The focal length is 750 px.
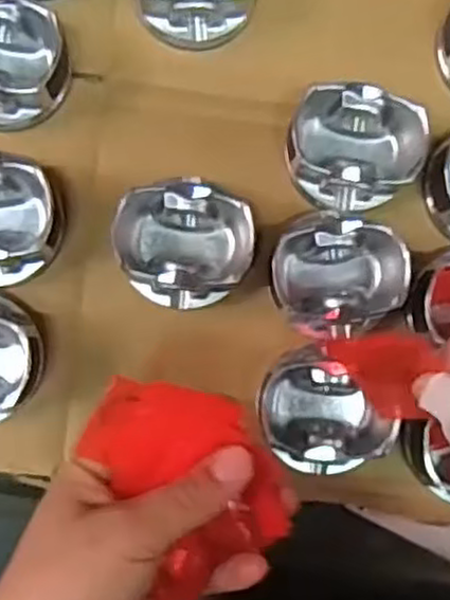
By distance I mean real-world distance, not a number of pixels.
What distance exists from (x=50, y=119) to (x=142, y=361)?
0.467 feet

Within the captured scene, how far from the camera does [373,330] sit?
41.6 cm

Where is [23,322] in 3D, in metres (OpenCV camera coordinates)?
(-0.104, 0.012, 0.392)

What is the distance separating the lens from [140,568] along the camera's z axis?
278mm

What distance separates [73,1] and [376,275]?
22.6cm

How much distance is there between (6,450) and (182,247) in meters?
0.146

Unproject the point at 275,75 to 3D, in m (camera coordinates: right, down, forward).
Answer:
(0.030, -0.129, 0.438)

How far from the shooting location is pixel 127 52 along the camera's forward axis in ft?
1.417

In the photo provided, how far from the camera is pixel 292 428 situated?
400 millimetres

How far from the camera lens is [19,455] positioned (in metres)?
0.408

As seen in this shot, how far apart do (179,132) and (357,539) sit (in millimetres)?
261

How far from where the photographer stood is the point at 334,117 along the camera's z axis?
1.358 feet

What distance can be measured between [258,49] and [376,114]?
3.37 inches

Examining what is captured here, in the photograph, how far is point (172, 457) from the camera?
0.305 metres

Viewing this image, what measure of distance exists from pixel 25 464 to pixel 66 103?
0.199m

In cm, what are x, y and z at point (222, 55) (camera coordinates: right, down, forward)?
(-0.1, -14.0, 43.9)

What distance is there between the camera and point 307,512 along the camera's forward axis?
0.451 metres

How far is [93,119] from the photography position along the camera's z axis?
0.427 meters
